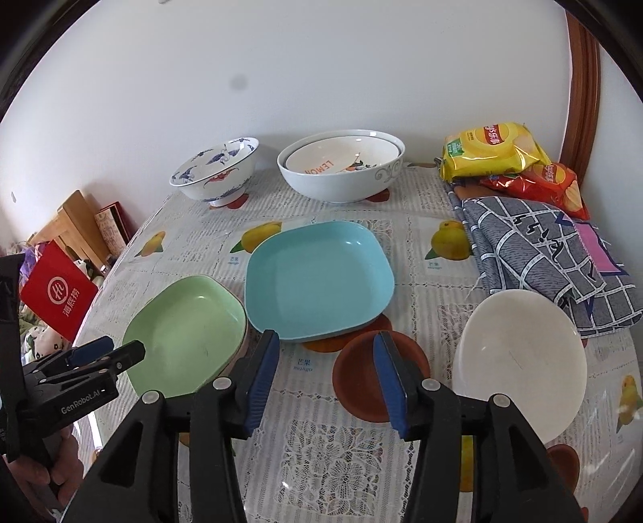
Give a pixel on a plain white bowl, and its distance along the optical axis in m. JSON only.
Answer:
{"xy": [518, 362], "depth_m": 0.169}

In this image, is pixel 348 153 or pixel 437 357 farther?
pixel 348 153

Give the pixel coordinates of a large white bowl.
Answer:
[341, 171]

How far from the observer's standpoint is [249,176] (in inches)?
15.65

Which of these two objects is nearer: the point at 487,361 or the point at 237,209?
the point at 487,361

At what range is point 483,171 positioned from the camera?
298mm

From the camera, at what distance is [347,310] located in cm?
23.7

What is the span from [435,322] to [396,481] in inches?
5.77

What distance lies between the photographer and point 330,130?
0.423 m

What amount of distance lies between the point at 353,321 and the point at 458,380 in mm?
116

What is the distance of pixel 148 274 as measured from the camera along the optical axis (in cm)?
32.5

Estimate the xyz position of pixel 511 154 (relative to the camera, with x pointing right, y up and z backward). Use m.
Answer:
(0.268, 0.175, -0.253)

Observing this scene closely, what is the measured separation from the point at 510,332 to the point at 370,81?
440mm

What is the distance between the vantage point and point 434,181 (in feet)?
1.223

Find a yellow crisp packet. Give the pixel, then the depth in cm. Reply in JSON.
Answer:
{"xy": [490, 151], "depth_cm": 27.8}

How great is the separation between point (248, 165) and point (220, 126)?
0.576ft

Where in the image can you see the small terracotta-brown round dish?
(371,374)

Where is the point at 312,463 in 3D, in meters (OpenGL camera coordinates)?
(-0.012, -0.146, -0.151)

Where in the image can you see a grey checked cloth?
(534,241)

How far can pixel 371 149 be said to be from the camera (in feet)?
1.280

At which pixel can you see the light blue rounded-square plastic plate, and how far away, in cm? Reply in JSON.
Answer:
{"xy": [319, 280], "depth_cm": 26.5}

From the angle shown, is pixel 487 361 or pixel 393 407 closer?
pixel 393 407

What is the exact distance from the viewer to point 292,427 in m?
0.174
